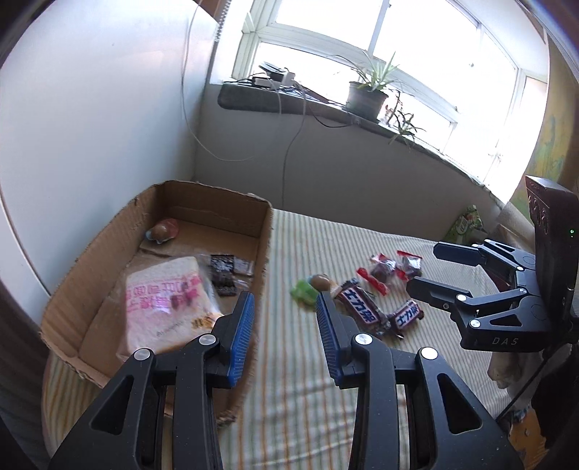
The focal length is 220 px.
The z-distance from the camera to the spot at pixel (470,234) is 77 centimeters.
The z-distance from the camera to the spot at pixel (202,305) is 15 centimeters.
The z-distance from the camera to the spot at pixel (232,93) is 52 centimeters.
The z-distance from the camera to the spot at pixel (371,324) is 23 centimeters.
